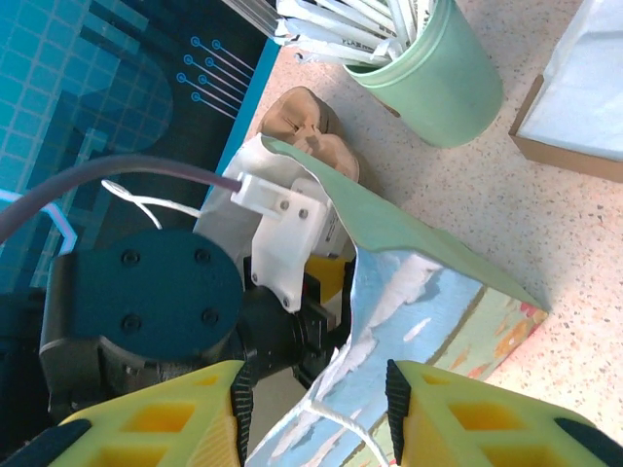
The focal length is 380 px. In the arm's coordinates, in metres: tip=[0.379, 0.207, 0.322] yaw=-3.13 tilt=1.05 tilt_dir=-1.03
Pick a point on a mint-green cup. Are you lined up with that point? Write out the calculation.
Mint-green cup: pixel (444, 89)
Where the gripper would land if lowered vertically: (568, 384)
Gap right in the picture ≈ -0.027 m
Gap up in the picture ≈ 0.257 m
Picture right, in the arm's axes = (cos(yaw), sin(yaw)) = (cos(-3.13), sin(-3.13)) = (-1.000, -0.012)
Picture up, in the arm's axes = (-sin(yaw), cos(yaw)) = (0.012, -1.000)
Move = gap right × picture right + gap up × picture up = -0.027 × (-1.000, -0.012) + 0.257 × (0.012, -1.000) = (0.030, -0.257) m
New position = tip + move = (0.379, 0.207) + (0.030, -0.257) = (0.409, -0.050) m
Length of the move = √(0.030² + (-0.257)²) = 0.259 m
Lined up (within 0.02 m)? 0.259 ≥ 0.02, so no
